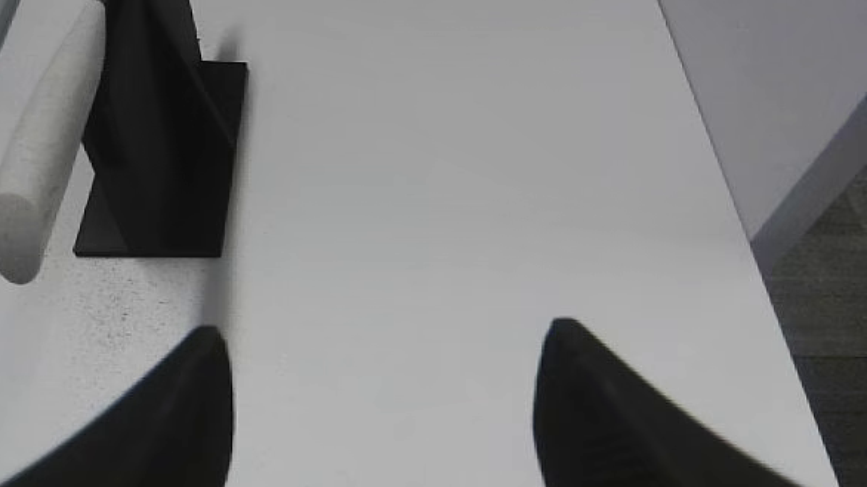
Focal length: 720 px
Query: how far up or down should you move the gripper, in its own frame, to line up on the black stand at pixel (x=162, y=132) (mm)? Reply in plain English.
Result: The up/down move of the end effector in its own frame that lines it up with the black stand at pixel (x=162, y=132) is 39 millimeters down.
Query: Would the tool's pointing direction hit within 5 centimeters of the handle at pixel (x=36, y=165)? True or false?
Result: False.
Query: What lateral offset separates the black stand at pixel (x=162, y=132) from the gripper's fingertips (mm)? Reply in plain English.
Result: In the left-right direction, the black stand at pixel (x=162, y=132) is displaced from the claw by 115 millimeters left.
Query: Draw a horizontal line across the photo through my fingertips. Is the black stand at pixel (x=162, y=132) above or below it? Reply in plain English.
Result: The black stand at pixel (x=162, y=132) appears above the fingertips in the photo.
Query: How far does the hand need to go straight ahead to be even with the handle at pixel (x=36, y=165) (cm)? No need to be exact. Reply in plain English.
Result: The gripper's remaining advance to be level with the handle at pixel (x=36, y=165) is 14 centimeters.
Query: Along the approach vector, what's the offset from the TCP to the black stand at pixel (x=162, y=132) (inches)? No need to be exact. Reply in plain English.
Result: The forward distance from the fingertips along the tool axis to the black stand at pixel (x=162, y=132) is 11 inches.
